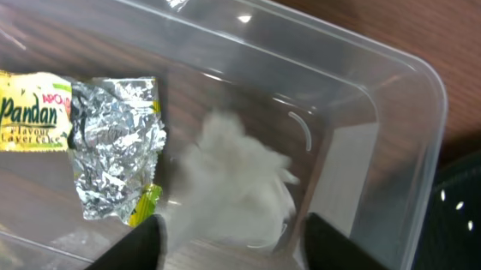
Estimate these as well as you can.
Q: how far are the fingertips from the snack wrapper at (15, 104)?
approx. 159 mm

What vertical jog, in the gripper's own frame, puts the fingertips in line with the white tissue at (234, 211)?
down by 66 mm

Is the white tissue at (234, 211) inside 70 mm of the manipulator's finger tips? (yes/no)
no

